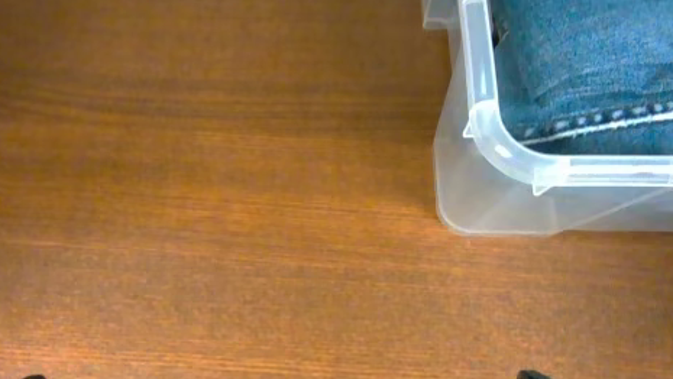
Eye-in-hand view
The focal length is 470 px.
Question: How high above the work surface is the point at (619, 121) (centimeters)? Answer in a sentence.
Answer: Measured up from the work surface, the point at (619, 121) is at 10.5 centimeters.

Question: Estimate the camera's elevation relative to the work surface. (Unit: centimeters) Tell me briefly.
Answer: The camera is 30.5 centimeters above the work surface.

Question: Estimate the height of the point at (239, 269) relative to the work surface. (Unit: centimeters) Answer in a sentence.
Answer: Measured up from the work surface, the point at (239, 269) is at 0.0 centimeters.

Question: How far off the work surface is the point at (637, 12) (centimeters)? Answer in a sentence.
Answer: Measured up from the work surface, the point at (637, 12) is at 13.5 centimeters.

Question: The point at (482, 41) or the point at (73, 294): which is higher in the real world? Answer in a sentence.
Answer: Of the point at (482, 41) and the point at (73, 294), the point at (482, 41) is higher.

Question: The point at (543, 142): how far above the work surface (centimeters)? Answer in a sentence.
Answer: Relative to the work surface, the height of the point at (543, 142) is 9.6 centimeters.

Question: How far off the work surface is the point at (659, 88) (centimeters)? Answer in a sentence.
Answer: Relative to the work surface, the height of the point at (659, 88) is 12.3 centimeters.

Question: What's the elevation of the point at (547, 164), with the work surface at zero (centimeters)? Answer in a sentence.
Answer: Measured up from the work surface, the point at (547, 164) is at 13.0 centimeters.

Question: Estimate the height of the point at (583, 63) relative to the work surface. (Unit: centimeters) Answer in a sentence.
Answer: Relative to the work surface, the height of the point at (583, 63) is 13.0 centimeters.

